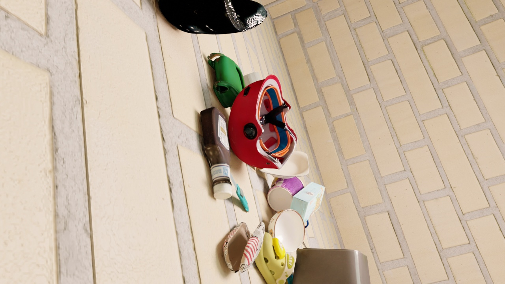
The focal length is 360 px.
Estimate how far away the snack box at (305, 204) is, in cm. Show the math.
Edges: (324, 186), (302, 220)
Real span parallel to the image plane ≈ 12.1 cm
Span in pixels = √((324 − 302)² + (220 − 186)²) = 40 px
Distance = focal length × real span / span in pixels = 360 × 12.1 / 40 = 108.9 cm
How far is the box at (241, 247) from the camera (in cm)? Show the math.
Edges: (243, 222), (243, 272)
Real span parallel to the image plane ≈ 9.8 cm
Span in pixels = 272 − 222 = 50 px
Distance = focal length × real span / span in pixels = 360 × 9.8 / 50 = 70.6 cm
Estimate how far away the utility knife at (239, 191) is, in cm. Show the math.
Edges: (231, 173), (248, 212)
Real span parallel to the image plane ≈ 9.1 cm
Span in pixels = √((248 − 231)² + (212 − 173)²) = 43 px
Distance = focal length × real span / span in pixels = 360 × 9.1 / 43 = 76.2 cm
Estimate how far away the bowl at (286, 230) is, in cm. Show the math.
Edges: (274, 214), (301, 244)
Real span parallel to the image plane ≈ 11.1 cm
Span in pixels = √((301 − 274)² + (244 − 214)²) = 40 px
Distance = focal length × real span / span in pixels = 360 × 11.1 / 40 = 99.9 cm
